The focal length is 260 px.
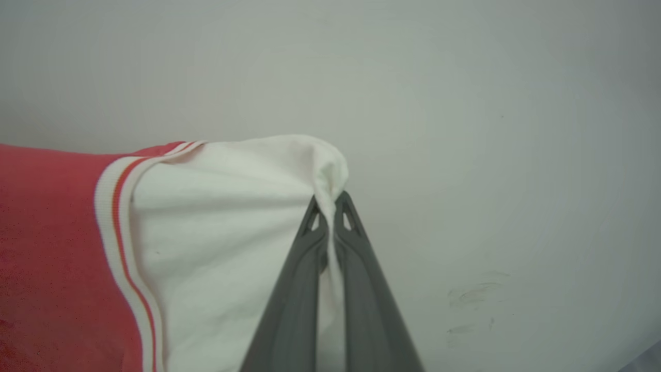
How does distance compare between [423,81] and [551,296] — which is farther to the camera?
[551,296]

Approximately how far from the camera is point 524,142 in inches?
12.16

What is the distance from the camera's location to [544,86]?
270 mm

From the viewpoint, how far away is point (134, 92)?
0.832ft

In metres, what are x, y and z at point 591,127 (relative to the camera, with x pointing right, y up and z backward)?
(0.315, 0.067, -0.287)

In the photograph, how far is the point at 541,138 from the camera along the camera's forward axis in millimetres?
304

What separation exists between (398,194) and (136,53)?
0.325m

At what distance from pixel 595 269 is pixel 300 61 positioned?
56.4 cm

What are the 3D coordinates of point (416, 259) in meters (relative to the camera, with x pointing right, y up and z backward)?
(0.127, -0.110, -0.365)

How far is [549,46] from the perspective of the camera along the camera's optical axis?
0.255m

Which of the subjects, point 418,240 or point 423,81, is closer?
point 423,81

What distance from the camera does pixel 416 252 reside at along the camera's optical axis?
0.361m

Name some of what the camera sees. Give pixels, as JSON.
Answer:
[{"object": "sleeve", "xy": [222, 217]}]

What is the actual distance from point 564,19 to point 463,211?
236 mm

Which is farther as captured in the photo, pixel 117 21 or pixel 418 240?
pixel 418 240

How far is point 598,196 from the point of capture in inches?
13.97

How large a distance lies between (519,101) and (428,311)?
32.9 cm

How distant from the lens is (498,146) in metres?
0.310
